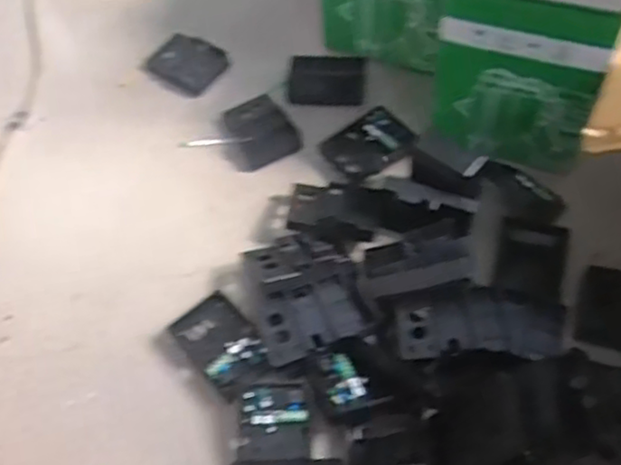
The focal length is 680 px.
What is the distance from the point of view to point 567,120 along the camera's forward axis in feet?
2.934

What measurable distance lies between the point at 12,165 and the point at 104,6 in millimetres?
405

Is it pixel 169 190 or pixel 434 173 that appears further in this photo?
pixel 169 190

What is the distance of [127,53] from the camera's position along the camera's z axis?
3.832 ft

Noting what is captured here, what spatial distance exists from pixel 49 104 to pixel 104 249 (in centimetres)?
29.5

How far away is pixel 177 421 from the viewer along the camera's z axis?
82.1 cm

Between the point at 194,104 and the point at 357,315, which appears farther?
the point at 194,104

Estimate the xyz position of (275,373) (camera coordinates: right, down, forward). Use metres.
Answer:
(-0.041, 0.164, 0.793)

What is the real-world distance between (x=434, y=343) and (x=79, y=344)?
1.497ft

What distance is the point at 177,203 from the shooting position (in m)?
0.981

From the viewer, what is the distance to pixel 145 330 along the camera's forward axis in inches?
35.23

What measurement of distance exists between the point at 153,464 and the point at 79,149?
0.497 meters

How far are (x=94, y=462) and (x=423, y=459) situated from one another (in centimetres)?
38.4

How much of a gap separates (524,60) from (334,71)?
0.378 meters

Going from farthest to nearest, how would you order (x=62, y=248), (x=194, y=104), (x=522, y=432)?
(x=194, y=104) > (x=62, y=248) > (x=522, y=432)

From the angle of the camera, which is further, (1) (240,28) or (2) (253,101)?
(1) (240,28)

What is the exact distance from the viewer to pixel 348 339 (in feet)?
2.625

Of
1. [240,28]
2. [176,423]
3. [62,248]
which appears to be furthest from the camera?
[240,28]

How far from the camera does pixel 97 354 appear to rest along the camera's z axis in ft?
2.890

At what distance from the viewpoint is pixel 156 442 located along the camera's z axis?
31.91 inches

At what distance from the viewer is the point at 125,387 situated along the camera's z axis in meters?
0.858

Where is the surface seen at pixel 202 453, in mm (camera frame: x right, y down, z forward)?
(-125, 257, 789)

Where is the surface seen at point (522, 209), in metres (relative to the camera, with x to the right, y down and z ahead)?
(0.284, -0.032, 0.916)
